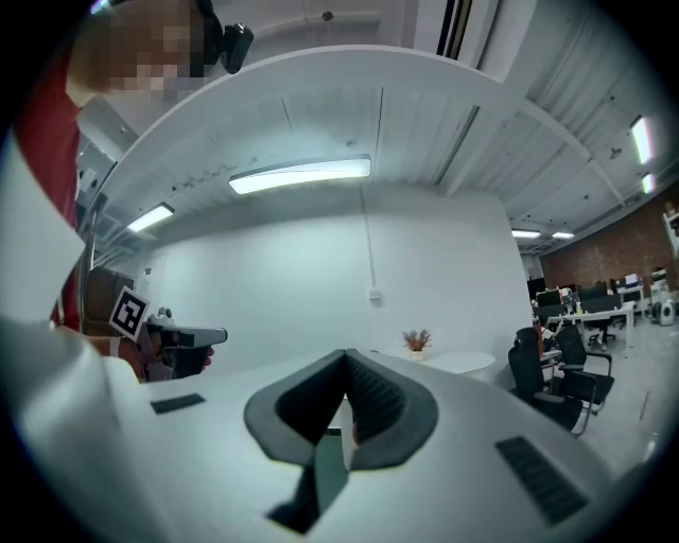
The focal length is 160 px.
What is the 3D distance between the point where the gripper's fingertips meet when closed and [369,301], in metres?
1.366

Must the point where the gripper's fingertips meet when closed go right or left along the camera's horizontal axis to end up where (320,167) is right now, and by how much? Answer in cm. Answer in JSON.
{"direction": "left", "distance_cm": 17.4}

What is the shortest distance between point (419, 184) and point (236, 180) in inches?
78.25

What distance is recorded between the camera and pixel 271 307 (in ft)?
4.795

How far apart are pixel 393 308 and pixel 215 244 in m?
2.178

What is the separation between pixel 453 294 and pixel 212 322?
256.8 centimetres

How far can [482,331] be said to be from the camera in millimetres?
1282

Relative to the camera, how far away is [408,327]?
135.1 centimetres

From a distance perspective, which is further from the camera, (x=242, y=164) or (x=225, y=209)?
(x=225, y=209)

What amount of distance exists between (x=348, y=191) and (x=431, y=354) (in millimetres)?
1903

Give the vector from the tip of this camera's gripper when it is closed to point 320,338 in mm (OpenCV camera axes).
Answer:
(-208, 562, 1259)

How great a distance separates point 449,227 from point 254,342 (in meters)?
2.394

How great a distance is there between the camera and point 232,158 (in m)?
1.187

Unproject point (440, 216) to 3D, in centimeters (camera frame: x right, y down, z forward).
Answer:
(109.8, -61.6, 162.4)

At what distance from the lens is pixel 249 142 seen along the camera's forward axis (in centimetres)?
108.0

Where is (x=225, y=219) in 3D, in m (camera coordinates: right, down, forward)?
(-1.564, -0.676, 1.759)

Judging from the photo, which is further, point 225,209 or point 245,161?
point 225,209

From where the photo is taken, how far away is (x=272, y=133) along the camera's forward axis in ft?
3.429

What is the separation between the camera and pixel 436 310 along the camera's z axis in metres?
1.374

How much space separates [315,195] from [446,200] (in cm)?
158.2

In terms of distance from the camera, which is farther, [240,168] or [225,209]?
[225,209]

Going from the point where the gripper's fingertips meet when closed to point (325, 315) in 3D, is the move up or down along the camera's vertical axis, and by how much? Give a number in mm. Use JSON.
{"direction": "down", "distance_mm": 357}

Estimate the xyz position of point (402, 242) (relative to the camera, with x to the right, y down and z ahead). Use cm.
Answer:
(58.8, -28.8, 156.4)

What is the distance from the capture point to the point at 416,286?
1442mm

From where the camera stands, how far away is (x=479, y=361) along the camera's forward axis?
85.1cm
